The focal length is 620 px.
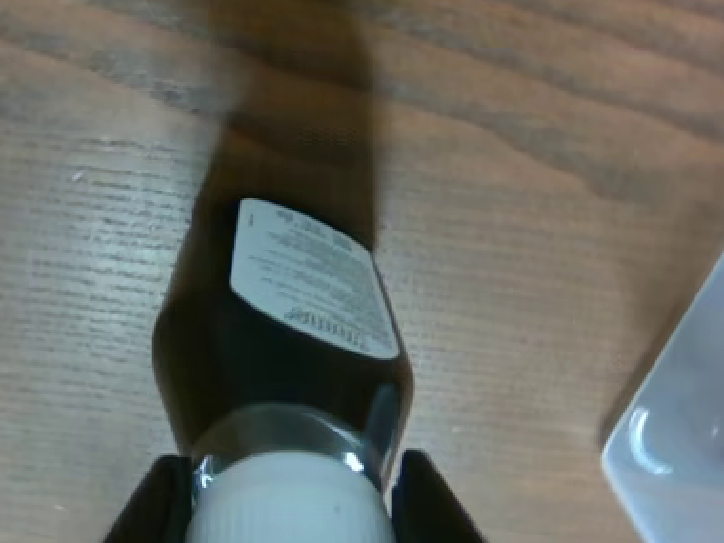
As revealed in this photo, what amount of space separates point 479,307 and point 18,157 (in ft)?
0.43

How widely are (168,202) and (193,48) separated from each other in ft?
0.13

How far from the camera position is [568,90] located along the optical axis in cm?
16.0

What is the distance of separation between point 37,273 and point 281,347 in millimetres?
98

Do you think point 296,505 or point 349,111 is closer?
point 296,505

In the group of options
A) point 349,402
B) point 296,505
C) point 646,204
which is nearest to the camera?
point 296,505

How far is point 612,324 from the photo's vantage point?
0.640ft

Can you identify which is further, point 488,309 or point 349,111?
point 488,309

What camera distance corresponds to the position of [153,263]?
16.3cm

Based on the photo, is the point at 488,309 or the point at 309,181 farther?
the point at 488,309

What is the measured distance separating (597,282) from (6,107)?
0.17 metres

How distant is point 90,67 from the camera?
139 millimetres

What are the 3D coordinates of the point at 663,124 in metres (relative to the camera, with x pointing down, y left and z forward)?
(-0.037, -0.076, 0.169)

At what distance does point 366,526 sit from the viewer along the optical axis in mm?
76

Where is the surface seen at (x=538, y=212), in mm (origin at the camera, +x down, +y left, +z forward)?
(-16, -46, 175)

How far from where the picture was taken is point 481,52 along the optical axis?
153 mm

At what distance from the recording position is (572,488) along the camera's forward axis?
225mm

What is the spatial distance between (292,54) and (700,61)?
0.10 metres

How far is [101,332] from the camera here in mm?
170

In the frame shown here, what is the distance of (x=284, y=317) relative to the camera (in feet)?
0.34

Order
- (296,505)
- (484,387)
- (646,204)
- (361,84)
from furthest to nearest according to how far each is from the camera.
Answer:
(484,387), (646,204), (361,84), (296,505)

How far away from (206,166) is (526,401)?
124mm

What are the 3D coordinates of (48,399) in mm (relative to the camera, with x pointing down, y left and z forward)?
(39, 96, 178)
